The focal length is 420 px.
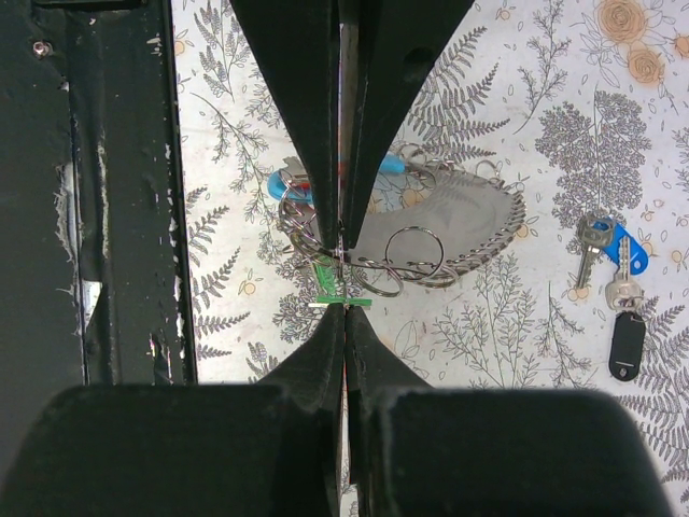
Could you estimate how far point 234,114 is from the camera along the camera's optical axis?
11.25 inches

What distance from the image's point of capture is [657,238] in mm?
303

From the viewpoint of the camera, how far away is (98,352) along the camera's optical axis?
26.3cm

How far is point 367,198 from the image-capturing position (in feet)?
0.447

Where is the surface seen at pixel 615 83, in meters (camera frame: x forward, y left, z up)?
(0.311, -0.200, 0.134)

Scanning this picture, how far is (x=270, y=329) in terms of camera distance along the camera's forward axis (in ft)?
0.903

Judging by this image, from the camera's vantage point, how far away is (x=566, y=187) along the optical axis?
301 mm

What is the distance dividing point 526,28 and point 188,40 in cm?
24.4

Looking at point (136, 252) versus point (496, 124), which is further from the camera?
point (496, 124)

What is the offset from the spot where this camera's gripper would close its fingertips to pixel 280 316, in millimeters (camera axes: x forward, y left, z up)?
(127, 44, -16)

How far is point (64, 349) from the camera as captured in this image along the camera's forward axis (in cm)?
26.0

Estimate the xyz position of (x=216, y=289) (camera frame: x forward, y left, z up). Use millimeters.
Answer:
(275, 86, -17)

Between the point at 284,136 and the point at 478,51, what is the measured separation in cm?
15.5

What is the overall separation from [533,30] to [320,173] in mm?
278

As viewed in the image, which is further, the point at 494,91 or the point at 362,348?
the point at 494,91

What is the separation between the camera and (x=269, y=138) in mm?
286

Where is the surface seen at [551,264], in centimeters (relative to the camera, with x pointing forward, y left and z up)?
(29.5, -14.3, -0.1)

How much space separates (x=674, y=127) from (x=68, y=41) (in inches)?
17.15

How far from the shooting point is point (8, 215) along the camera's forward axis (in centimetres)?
26.4

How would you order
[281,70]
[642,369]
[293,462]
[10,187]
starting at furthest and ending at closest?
[642,369] > [10,187] > [281,70] > [293,462]

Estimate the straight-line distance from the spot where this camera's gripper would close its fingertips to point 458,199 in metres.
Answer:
0.133

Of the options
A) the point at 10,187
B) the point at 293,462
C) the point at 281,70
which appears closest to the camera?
the point at 293,462

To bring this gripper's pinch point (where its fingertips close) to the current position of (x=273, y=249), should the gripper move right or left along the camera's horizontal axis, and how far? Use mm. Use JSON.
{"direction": "left", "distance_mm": 49}

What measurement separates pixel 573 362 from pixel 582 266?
67 millimetres

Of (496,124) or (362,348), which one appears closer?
(362,348)

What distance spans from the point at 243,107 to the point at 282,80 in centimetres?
20.9

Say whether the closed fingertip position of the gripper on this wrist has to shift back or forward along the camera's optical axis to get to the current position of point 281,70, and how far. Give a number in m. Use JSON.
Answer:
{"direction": "back", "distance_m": 0.056}
